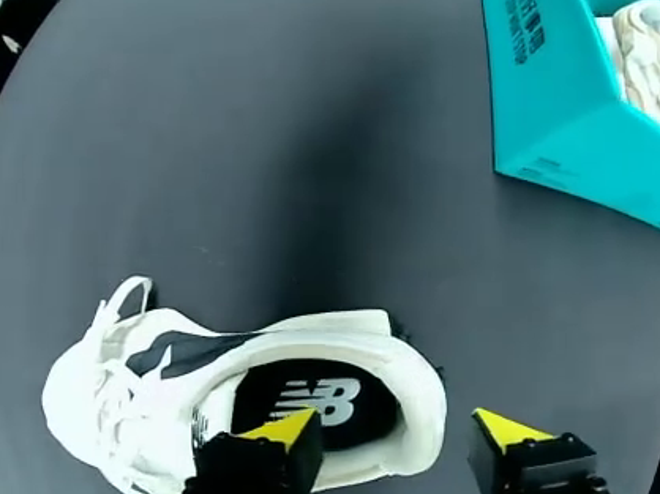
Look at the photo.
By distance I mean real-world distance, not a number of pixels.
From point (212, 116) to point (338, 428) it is 9.7 in.
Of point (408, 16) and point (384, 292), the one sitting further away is point (408, 16).
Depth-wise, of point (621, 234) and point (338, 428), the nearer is point (338, 428).
